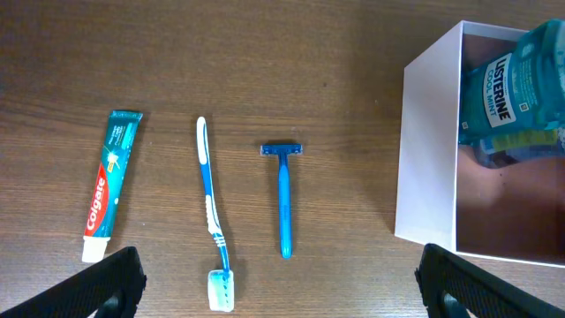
1. With pixel rows counted downward from the top edge, which has the smaller row number, the toothbrush at (x=221, y=276) or the blue razor at (x=287, y=149)?
the blue razor
2. To shift a zoomed-in viewing window from the toothpaste tube at (x=124, y=119) over to the blue razor at (x=287, y=149), would the window move left or right?
right
3. If tape were laid horizontally from the left edge of the picture, which would it reach using less tape, the toothpaste tube at (x=124, y=119) or the toothbrush at (x=221, y=276)?
the toothpaste tube
